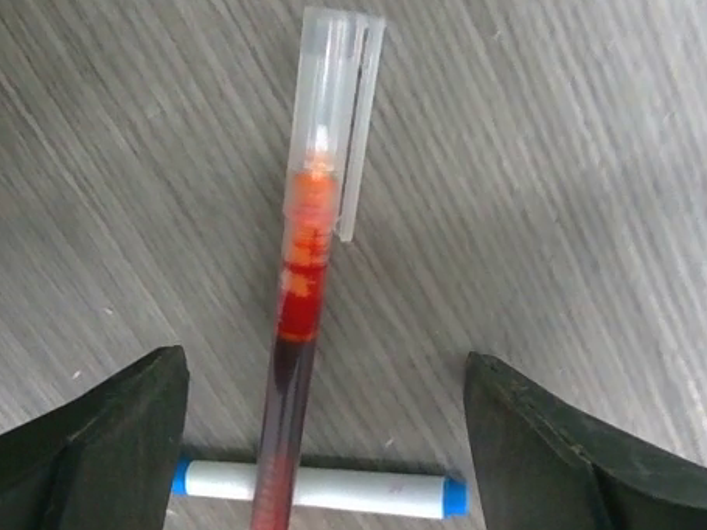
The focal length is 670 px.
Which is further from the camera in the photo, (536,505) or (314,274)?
(314,274)

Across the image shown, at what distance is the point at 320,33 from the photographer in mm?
126

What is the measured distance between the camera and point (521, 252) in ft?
0.458

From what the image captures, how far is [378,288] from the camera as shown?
0.150 meters

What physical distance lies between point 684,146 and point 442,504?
9.5cm

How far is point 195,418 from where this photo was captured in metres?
0.176

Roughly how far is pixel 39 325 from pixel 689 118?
6.23 inches

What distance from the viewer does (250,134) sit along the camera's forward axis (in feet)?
0.464

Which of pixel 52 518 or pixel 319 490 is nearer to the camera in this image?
pixel 52 518

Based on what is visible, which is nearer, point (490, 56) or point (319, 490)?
point (490, 56)

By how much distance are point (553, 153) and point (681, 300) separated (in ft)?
0.133

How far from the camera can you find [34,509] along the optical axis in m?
0.073

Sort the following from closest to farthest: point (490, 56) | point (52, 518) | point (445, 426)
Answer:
point (52, 518) < point (490, 56) < point (445, 426)

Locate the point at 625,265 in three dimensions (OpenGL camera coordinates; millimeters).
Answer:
(55, 0, -136)

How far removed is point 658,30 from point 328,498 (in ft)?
0.411

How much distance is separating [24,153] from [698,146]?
14.3cm

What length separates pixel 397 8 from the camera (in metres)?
0.125

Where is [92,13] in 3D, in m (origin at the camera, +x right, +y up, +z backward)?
(-0.054, 0.052, -0.138)

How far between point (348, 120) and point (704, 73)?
6.4 centimetres

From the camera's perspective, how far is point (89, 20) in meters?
0.139

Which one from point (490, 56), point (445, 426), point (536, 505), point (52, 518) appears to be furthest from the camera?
point (445, 426)

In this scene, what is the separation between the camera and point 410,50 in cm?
12.8

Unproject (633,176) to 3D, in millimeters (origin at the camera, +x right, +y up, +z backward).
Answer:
(53, 17, -129)
